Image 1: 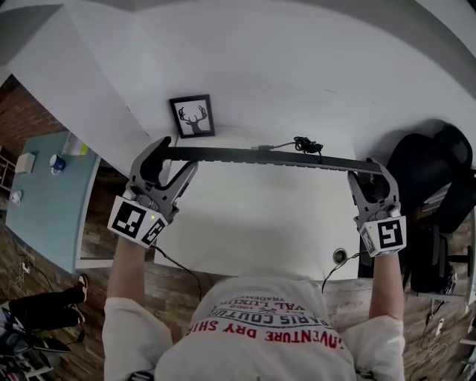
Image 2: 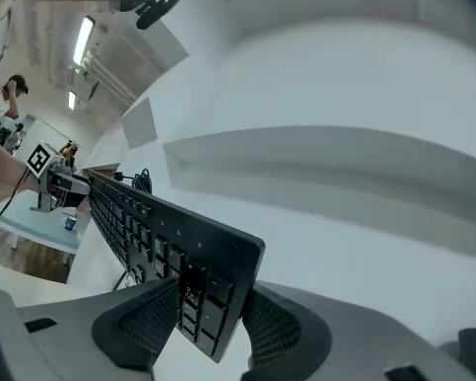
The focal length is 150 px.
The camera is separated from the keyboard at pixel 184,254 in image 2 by 0.084 m.
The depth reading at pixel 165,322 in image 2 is 0.063 m.
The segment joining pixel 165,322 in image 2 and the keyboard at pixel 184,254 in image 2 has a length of 0.046 m.
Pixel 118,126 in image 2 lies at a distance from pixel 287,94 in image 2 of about 2.974 m.
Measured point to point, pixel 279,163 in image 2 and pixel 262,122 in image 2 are 0.159 m apart.
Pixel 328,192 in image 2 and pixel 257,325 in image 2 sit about 0.422 m from each other.
